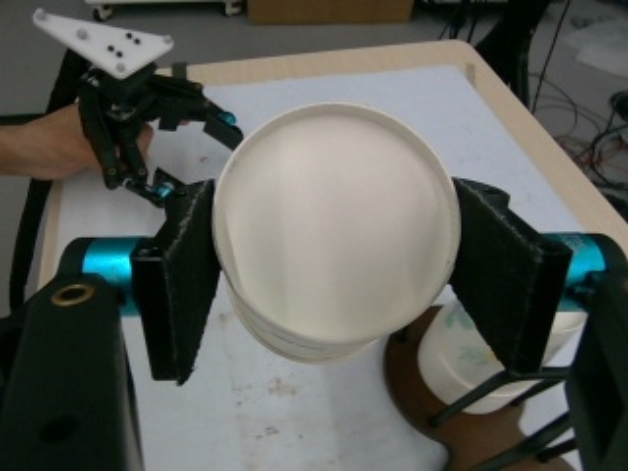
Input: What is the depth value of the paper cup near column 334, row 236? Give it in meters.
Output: The z-distance from the camera to the paper cup near column 334, row 236 is 0.103 metres.
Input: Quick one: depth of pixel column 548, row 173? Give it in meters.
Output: Pixel column 548, row 173 appears at a camera distance of 0.507 metres.
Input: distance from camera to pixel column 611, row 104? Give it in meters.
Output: Measured from the camera, pixel column 611, row 104 is 1.748 metres away.
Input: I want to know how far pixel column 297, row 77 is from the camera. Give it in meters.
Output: The distance between the lens and pixel column 297, row 77 is 0.580 metres.
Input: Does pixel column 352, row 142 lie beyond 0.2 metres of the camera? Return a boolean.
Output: false
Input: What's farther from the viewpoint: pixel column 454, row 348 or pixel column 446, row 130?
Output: Between pixel column 454, row 348 and pixel column 446, row 130, the object deeper in the scene is pixel column 446, row 130.
